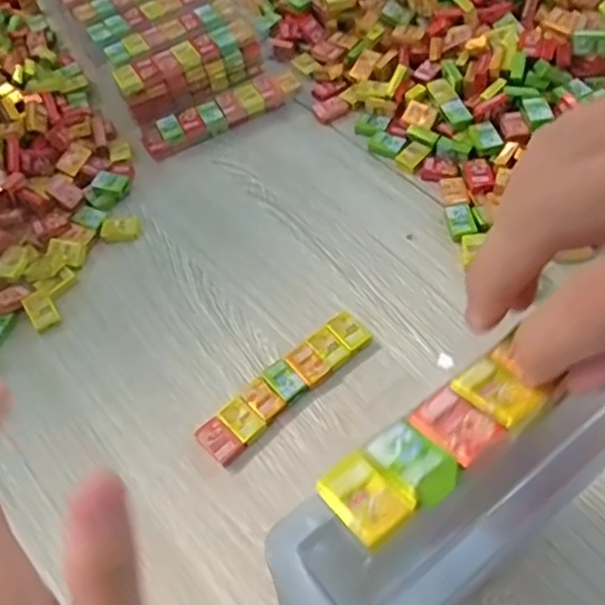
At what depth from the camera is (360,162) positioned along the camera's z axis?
1.645 feet

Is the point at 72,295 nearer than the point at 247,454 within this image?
No

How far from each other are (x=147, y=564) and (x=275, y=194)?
273mm

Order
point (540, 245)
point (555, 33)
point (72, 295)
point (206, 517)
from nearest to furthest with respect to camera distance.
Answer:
1. point (540, 245)
2. point (206, 517)
3. point (72, 295)
4. point (555, 33)

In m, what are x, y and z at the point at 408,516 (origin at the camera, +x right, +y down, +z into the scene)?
(0.028, 0.056, 0.169)

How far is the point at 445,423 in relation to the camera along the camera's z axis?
18.7 centimetres

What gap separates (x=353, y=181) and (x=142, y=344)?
0.200 metres

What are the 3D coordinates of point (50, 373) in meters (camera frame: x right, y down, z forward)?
(-0.163, 0.046, 0.415)

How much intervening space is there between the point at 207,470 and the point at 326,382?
87mm

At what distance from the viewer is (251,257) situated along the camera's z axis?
45.6 cm

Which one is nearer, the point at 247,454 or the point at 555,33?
the point at 247,454

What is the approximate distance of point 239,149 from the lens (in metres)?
0.522

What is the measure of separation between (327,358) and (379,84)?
0.259 metres

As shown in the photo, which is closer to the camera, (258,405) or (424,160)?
(258,405)

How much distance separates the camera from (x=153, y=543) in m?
0.346

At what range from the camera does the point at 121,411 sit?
39.6 centimetres

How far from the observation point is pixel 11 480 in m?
0.374

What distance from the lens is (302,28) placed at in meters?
0.579

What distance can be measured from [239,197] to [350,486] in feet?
1.125

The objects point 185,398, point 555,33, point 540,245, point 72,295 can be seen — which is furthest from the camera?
point 555,33

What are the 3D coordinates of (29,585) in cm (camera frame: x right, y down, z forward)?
(-8.0, 8.3, 18.9)

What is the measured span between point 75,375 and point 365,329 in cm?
18.7

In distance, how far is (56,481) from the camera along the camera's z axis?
373mm
